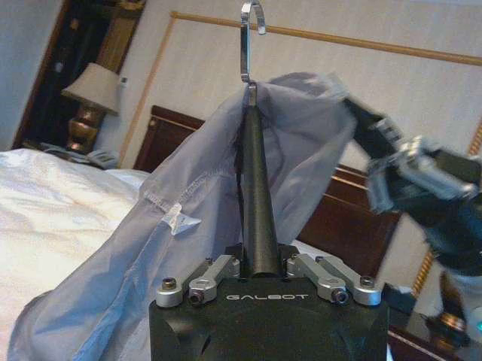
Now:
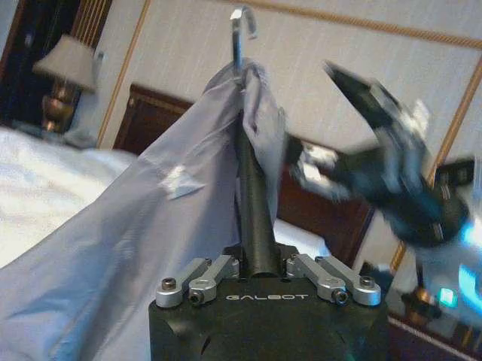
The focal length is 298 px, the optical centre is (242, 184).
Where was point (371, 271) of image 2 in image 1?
[392, 292]
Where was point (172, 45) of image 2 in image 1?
[191, 70]
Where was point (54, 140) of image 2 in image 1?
[79, 160]
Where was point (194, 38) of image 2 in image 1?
[212, 63]
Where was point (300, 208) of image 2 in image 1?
[317, 228]
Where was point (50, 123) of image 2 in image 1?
[75, 145]
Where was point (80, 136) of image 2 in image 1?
[103, 156]
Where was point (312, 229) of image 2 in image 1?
[330, 249]
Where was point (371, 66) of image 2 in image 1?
[386, 87]
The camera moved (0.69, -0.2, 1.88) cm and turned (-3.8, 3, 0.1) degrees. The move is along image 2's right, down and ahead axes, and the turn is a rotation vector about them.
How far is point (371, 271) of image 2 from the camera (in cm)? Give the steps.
Match in image 1: (392, 292)
Lens distortion: small
With the camera's turn undone = (392, 292) rotated by (3.8, -3, -0.1) degrees = (370, 268)
Parallax in y = 268 − 271 = -3 px, too small to triangulate
Depth by eye ≈ 143.8 cm
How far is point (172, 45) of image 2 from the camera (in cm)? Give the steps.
Match in image 1: (191, 70)
Lens distortion: small
With the camera's turn undone = (191, 70) rotated by (3.8, -3, -0.1) degrees = (173, 45)
Parallax in x = 173 − 172 = 1 px, too small to triangulate
Depth by eye ≈ 224.7 cm
